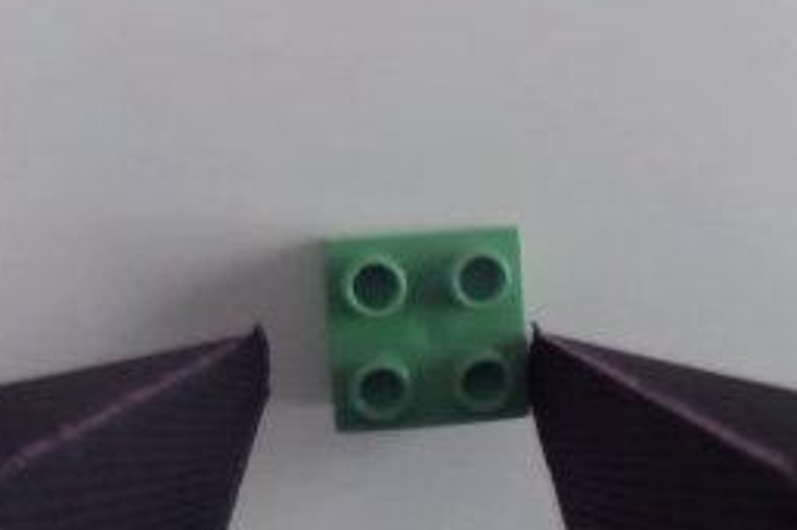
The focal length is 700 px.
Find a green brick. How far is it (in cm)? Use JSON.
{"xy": [426, 323], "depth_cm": 10.2}
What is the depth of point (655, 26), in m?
0.131
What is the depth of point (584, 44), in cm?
13.0
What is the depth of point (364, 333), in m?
0.102
